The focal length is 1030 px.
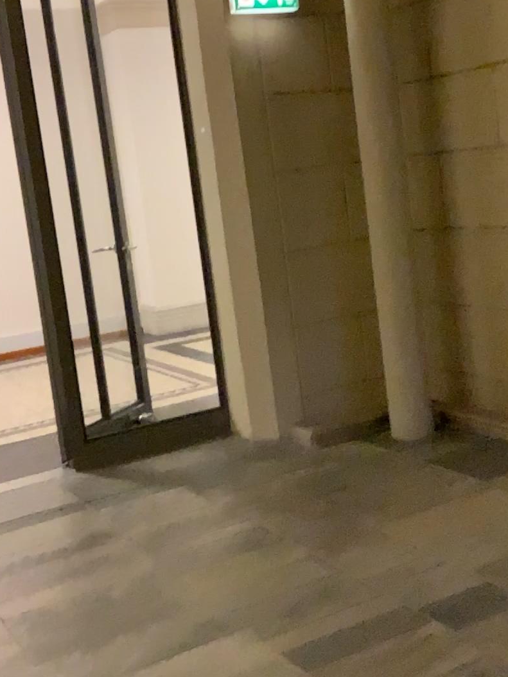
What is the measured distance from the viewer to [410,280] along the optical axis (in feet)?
16.3

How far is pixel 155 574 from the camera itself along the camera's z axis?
375 centimetres

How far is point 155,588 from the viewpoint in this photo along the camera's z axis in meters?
3.63

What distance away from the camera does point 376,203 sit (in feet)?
15.9

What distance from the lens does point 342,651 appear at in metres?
3.04

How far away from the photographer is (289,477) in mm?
4698

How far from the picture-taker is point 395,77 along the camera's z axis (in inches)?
188

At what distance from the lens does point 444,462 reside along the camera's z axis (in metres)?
4.70

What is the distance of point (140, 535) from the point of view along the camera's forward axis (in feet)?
13.6
